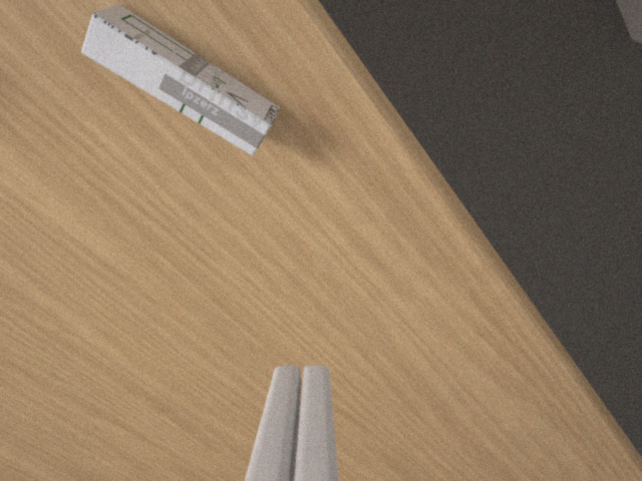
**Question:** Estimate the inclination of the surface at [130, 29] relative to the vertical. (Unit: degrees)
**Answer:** 0

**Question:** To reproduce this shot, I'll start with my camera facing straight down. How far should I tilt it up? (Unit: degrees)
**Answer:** 36

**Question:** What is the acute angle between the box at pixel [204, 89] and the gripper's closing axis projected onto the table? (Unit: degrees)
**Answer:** 35

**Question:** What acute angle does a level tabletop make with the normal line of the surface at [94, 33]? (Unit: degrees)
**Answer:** 89

